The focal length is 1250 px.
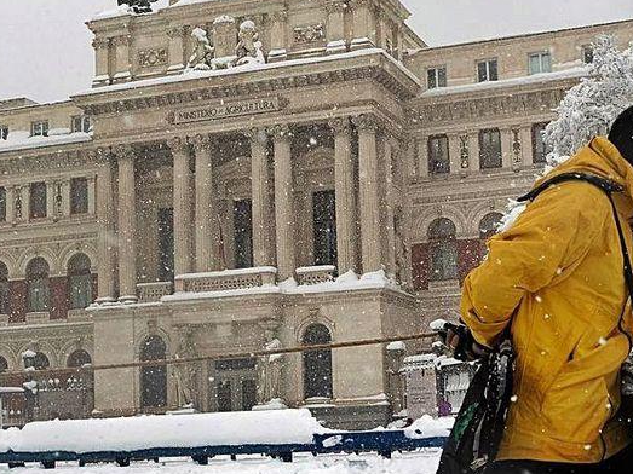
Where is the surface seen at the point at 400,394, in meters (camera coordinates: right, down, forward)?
(2.63, 5.01, 40.01)

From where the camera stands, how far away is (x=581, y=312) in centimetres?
364

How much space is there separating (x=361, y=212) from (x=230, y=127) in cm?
557

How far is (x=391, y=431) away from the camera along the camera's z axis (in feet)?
51.7

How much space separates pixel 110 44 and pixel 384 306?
1431 centimetres

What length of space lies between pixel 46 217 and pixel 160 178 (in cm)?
670

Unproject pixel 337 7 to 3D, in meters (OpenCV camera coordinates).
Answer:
(0.67, -7.83, 43.61)

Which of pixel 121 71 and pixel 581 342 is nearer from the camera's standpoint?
pixel 581 342

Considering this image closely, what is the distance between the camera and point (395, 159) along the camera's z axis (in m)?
46.0

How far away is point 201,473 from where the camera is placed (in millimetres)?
13230

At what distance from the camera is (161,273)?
46614 mm

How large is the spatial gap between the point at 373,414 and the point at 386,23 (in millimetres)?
14704

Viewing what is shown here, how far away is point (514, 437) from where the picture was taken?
3577 millimetres

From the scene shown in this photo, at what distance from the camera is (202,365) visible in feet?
140

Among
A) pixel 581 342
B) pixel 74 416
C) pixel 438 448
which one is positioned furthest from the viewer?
pixel 74 416

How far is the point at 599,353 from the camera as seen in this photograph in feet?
11.9

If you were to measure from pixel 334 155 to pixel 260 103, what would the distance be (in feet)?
10.4

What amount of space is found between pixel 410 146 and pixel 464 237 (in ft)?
12.9

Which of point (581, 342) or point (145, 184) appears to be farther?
point (145, 184)

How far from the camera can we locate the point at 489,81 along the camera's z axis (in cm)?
4576

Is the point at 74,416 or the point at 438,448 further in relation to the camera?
the point at 74,416

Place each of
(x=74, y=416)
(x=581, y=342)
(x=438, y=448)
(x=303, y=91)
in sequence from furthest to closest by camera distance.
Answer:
(x=303, y=91)
(x=74, y=416)
(x=438, y=448)
(x=581, y=342)

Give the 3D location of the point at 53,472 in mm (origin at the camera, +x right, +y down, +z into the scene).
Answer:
(-3070, 2758, 14403)
